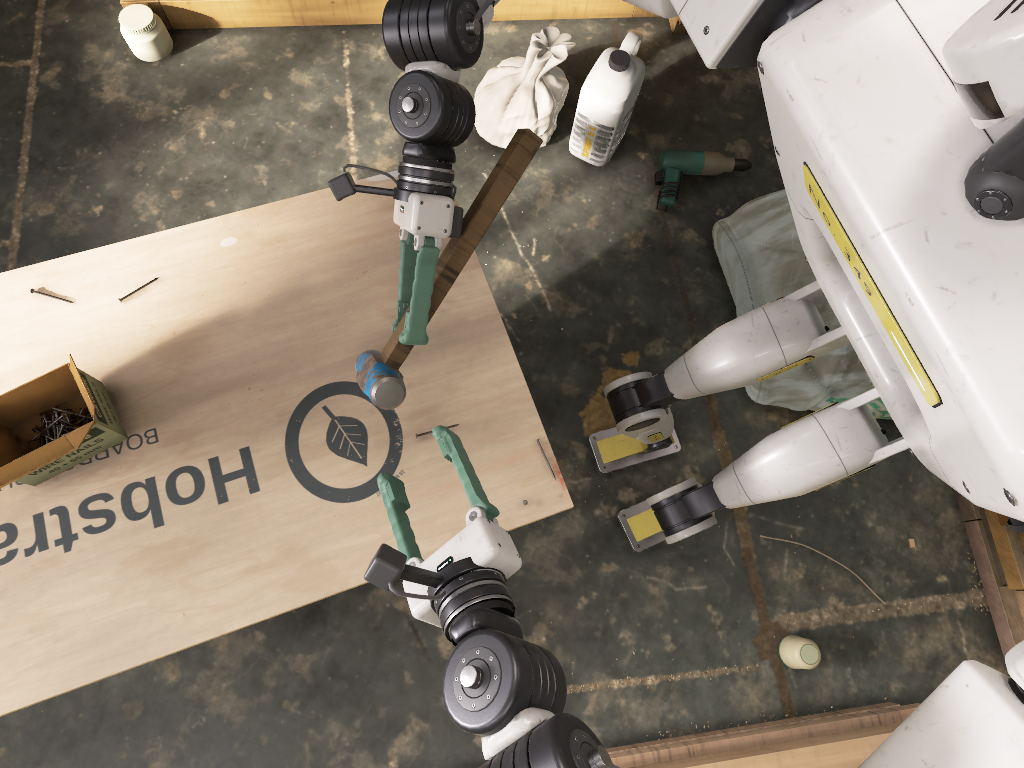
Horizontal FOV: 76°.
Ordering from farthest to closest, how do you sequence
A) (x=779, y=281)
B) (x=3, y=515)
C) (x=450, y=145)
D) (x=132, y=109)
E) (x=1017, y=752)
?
(x=132, y=109)
(x=779, y=281)
(x=3, y=515)
(x=450, y=145)
(x=1017, y=752)

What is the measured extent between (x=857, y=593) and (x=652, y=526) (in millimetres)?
539

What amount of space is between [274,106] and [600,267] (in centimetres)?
108.6

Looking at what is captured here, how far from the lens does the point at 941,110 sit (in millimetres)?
421

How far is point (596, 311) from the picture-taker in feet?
5.94

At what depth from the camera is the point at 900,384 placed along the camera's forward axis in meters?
0.79

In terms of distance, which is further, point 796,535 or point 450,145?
point 796,535

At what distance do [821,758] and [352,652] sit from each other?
3.388 feet

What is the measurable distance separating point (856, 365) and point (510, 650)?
55.78 inches

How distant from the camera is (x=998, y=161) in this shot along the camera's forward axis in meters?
0.38

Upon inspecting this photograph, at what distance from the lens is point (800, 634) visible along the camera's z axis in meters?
1.58

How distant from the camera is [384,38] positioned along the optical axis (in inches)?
27.28

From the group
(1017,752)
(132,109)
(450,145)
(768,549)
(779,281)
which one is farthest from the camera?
(132,109)

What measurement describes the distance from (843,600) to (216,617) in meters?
1.44

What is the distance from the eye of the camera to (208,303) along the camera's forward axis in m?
0.98

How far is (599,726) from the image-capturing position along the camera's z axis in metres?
1.49

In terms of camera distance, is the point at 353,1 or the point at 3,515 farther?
the point at 353,1

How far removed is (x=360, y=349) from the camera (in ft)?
3.20

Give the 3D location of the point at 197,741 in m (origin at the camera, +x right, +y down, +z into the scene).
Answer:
(-0.686, 0.779, 1.426)

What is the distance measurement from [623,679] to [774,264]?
1137 mm

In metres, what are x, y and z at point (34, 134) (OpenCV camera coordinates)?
(-1.365, -0.713, 1.869)

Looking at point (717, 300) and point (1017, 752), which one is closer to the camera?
point (1017, 752)

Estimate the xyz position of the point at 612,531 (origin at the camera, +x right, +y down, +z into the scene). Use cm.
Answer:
(25.0, 36.7, 162.6)
